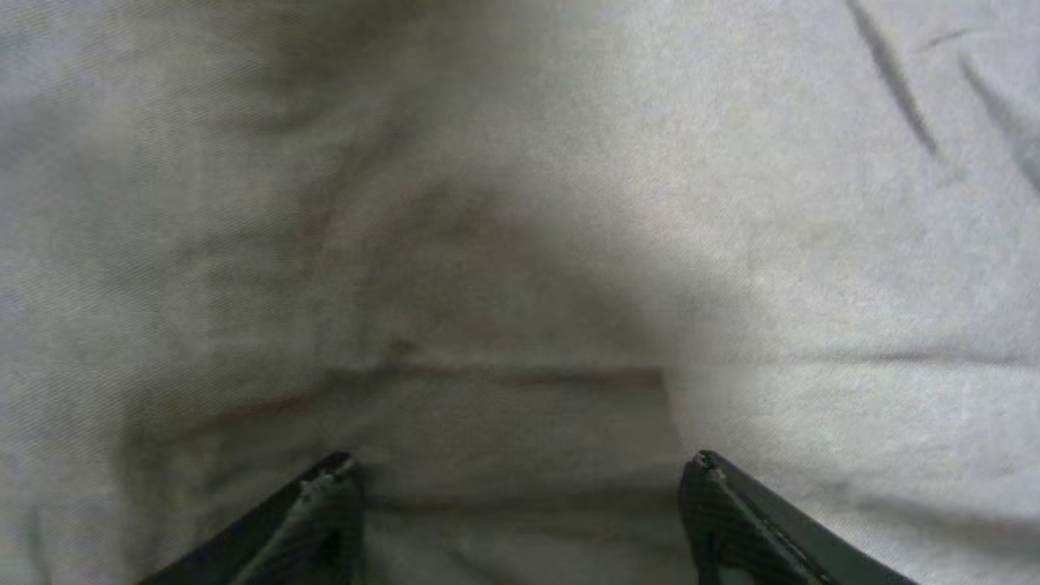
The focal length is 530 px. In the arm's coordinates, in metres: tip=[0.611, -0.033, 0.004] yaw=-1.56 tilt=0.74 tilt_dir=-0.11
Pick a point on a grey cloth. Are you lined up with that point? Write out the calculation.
Grey cloth: pixel (517, 246)
Where the gripper would land if lowered vertically: (514, 476)
Error right in the image ≈ 0.001 m
Error up in the image ≈ 0.047 m
Image right, in the arm's axes = (cos(yaw), sin(yaw)) = (cos(-1.56), sin(-1.56)) = (0.011, -1.000)
Image up, in the arm's axes = (-sin(yaw), cos(yaw)) = (1.000, 0.011)
Move = error right × image right + error up × image up = 0.001 × (0.011, -1.000) + 0.047 × (1.000, 0.011) = (0.047, 0.000) m
Target = tip + move = (0.611, -0.033) + (0.047, 0.000) = (0.658, -0.033) m
Length of the move = √(0.047² + 0.000²) = 0.047 m
Lined up (within 0.02 m)? 0.047 ≥ 0.02, so no
